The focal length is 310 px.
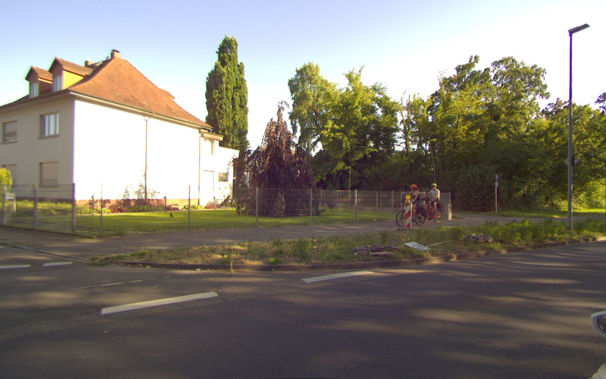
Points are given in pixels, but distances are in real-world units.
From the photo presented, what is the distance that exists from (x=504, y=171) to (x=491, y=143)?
16.1 ft

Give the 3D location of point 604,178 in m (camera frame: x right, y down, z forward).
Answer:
(52.47, -2.16, 54.42)

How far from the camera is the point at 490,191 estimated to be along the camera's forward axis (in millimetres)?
27176

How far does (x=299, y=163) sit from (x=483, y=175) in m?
18.4

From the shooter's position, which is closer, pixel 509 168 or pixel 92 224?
pixel 92 224

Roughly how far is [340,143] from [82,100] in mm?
26607

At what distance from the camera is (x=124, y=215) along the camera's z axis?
48.2ft

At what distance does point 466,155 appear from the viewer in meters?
34.5

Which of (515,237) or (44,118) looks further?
(44,118)

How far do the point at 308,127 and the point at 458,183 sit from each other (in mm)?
34650

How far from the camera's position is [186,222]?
1212 centimetres

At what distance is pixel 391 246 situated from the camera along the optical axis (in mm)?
7464

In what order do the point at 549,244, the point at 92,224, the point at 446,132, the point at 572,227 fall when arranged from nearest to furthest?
the point at 549,244 < the point at 92,224 < the point at 572,227 < the point at 446,132

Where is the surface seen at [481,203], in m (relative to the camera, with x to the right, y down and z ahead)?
(15.19, 1.00, 26.74)

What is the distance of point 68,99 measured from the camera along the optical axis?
19072 millimetres

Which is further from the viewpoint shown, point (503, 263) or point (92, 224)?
point (92, 224)

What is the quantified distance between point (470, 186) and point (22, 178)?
3438 centimetres

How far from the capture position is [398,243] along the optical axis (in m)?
7.94

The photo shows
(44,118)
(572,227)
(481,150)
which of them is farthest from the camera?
(481,150)

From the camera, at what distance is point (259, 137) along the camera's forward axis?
678 inches

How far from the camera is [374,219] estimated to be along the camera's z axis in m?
14.8

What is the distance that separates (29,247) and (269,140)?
544 inches

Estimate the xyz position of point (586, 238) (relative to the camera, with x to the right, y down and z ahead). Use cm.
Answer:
(1000, 159, 1105)
